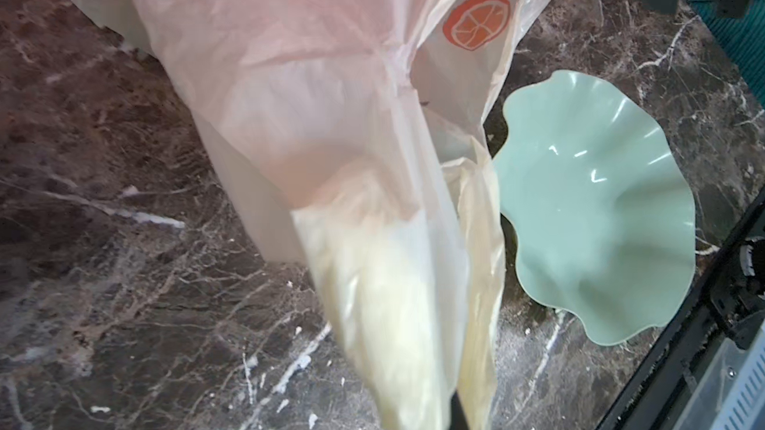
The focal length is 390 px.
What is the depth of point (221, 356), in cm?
26.3
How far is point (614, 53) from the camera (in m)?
0.509
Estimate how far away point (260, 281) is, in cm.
28.5
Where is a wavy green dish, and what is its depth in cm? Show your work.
Location: (594, 191)
Edge pixels: (513, 225), (686, 183)
Size in pixels = √((686 - 513)² + (225 - 183)²) = 178 px
Actual size ≈ 18.0 cm
Depth = focal length × actual size / size in pixels = 390 × 18.0 / 178 = 39.4 cm
